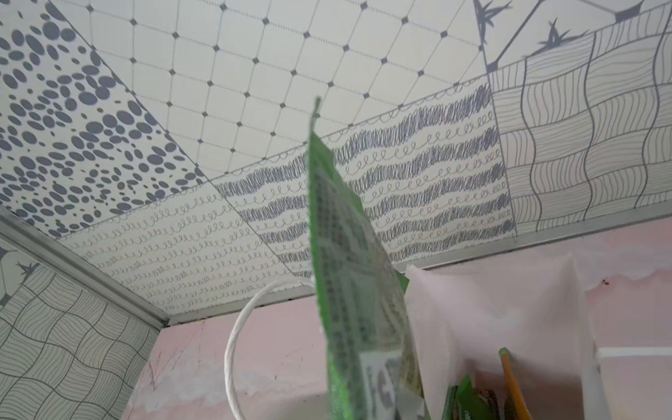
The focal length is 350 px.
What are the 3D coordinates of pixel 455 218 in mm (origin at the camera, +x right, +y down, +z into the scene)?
(191, 13, 534)

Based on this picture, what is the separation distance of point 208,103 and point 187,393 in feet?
1.606

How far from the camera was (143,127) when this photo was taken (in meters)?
0.502

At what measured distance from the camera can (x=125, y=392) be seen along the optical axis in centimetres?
76.6

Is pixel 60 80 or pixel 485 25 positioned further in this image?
pixel 60 80

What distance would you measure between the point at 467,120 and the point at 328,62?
0.592 feet

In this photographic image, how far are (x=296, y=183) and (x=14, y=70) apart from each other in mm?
361

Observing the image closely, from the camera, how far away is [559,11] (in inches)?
13.23

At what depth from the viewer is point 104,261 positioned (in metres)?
0.734

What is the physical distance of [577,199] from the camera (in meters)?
0.479

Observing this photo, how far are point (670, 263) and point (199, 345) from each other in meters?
0.788

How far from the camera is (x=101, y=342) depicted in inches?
29.58

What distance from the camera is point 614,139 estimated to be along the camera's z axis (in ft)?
1.352

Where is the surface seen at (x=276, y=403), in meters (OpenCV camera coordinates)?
(-0.091, 0.285, 0.546)

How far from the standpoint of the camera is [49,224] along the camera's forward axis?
0.674 meters

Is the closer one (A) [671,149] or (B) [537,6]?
(B) [537,6]

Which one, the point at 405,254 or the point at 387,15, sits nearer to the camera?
the point at 387,15
